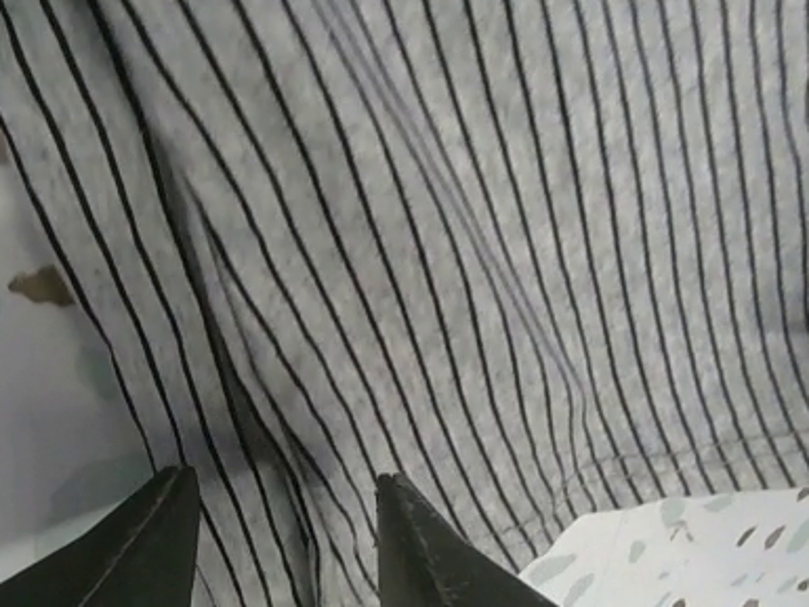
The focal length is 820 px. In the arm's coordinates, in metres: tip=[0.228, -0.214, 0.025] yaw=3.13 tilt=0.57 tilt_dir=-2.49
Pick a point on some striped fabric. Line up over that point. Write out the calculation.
Striped fabric: at (454, 164)
Where the gripper would land: (257, 448)
Error right in the image ≈ 0.040 m
Error up in the image ≈ 0.050 m
Image right, in the arm's axes = (cos(yaw), sin(yaw)) = (cos(3.13), sin(3.13)) = (-1.000, 0.012)
Image up, in the arm's axes = (-sin(yaw), cos(yaw)) = (-0.012, -1.000)
Move = error right * image right + error up * image up = 0.040 * (-1.000, 0.012) + 0.050 * (-0.012, -1.000) = (-0.041, -0.050) m
Goal = tip + move = (0.228, -0.214) + (-0.041, -0.050) = (0.187, -0.264) m
Length of the move = sqrt((-0.041)^2 + (-0.050)^2) = 0.065 m
Already lined up (within 0.02 m)? 0.065 >= 0.02, so no
